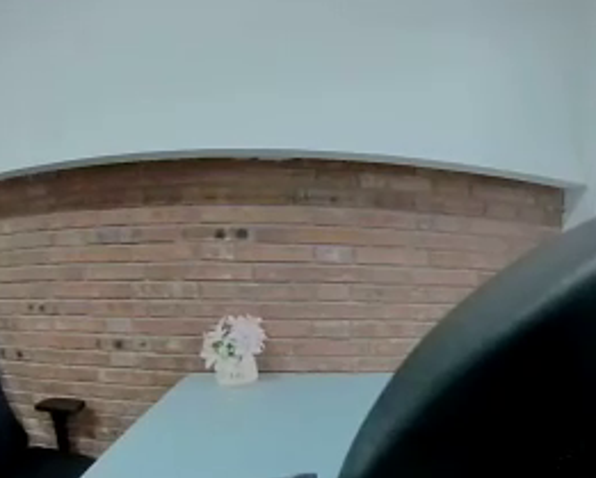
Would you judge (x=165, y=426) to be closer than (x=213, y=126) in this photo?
Yes

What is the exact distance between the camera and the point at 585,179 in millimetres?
861

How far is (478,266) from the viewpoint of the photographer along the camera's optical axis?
1.04m

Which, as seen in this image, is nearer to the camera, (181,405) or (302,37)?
(181,405)

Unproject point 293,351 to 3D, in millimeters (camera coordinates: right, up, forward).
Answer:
(-27, -357, 1116)

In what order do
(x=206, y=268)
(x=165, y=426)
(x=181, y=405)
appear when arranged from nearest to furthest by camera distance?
(x=165, y=426), (x=181, y=405), (x=206, y=268)

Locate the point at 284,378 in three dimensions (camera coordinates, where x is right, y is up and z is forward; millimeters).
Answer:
(-60, -427, 1060)

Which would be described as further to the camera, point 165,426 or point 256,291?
point 256,291

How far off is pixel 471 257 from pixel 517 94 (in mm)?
540

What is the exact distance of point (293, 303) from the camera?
1.12 m

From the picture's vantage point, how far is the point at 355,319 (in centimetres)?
109.0

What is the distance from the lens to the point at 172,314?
1.18 metres

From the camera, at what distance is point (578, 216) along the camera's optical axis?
2.947 feet

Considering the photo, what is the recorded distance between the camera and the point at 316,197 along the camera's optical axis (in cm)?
112.0

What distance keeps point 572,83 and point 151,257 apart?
146.8 cm

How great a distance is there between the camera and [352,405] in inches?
33.06

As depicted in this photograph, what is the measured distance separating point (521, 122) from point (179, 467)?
1242 millimetres

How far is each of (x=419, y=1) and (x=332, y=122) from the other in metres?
0.47

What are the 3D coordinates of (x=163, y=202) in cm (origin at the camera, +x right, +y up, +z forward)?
(-43.5, 12.3, 119.7)

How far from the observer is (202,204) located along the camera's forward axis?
1176 millimetres

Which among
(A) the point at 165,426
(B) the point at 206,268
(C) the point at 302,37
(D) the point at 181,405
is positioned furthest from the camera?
(B) the point at 206,268

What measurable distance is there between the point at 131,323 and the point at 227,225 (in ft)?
1.55

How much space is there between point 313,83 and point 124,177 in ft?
2.24
